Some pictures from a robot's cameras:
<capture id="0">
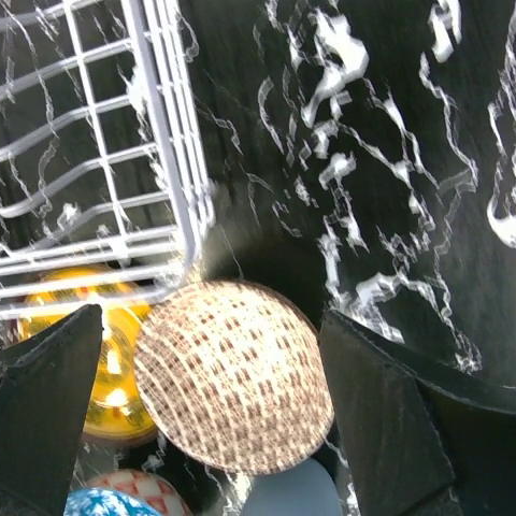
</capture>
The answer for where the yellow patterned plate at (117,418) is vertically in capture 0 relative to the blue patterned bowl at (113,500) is up.
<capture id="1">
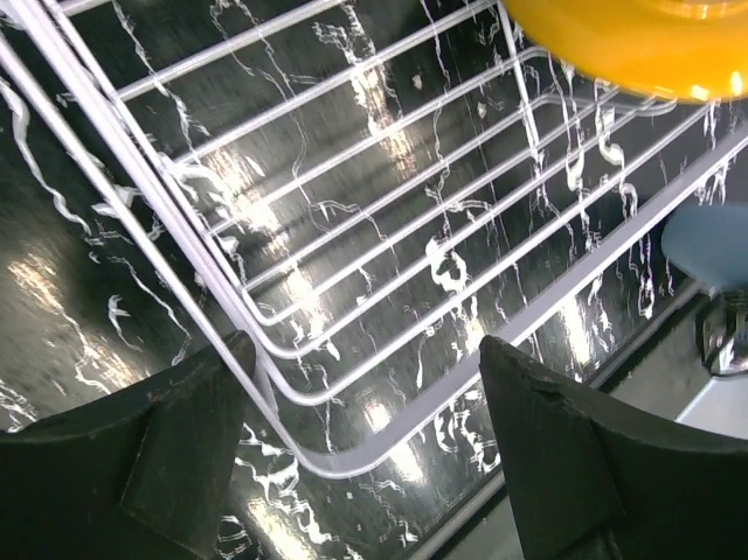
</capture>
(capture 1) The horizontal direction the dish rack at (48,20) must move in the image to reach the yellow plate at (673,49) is right.
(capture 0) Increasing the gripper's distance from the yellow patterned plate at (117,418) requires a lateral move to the right.
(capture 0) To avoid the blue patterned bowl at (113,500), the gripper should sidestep right.
